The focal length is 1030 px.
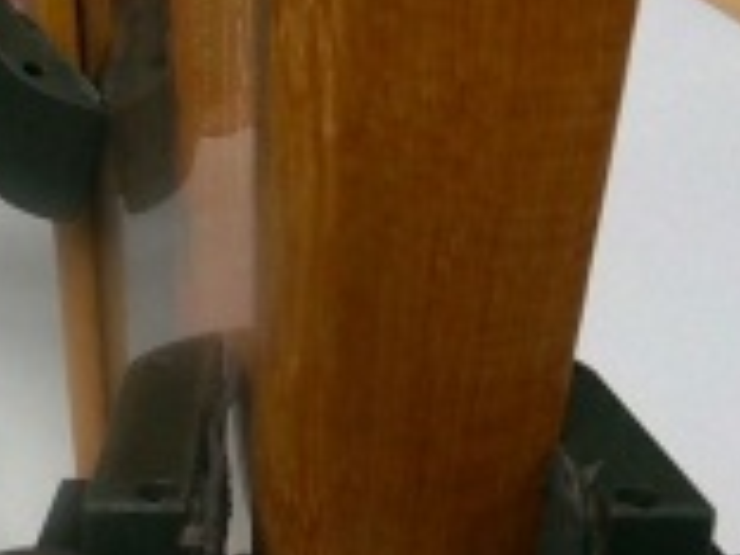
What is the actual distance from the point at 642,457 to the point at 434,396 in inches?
0.71

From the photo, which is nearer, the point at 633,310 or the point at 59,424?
the point at 59,424

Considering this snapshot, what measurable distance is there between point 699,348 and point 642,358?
1.8cm

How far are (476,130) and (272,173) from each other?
1.4cm

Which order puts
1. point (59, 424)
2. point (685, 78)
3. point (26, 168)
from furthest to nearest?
point (685, 78)
point (59, 424)
point (26, 168)

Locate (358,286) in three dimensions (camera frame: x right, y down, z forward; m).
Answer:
(-0.001, 0.001, 0.071)

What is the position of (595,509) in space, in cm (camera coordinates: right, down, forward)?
(1.6, 1.7, 7.6)

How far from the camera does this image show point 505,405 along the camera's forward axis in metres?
0.08

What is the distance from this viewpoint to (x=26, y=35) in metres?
0.16

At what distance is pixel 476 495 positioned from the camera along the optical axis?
3.15 inches

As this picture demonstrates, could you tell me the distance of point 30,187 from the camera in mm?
160

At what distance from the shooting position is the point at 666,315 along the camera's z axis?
1.064ft

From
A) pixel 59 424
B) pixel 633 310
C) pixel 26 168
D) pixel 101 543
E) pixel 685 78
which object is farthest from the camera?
pixel 685 78

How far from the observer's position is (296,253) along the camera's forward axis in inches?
2.79

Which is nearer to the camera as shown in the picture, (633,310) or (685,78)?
(633,310)

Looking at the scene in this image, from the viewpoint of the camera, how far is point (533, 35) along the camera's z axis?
68 millimetres

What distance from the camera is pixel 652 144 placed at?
39.7 centimetres

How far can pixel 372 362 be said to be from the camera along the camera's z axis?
0.240 ft

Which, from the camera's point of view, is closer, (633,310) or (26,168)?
(26,168)

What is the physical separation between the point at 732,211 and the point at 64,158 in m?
0.27

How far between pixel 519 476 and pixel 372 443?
0.042ft

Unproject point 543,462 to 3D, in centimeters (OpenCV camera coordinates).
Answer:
(1.3, 1.4, 8.1)
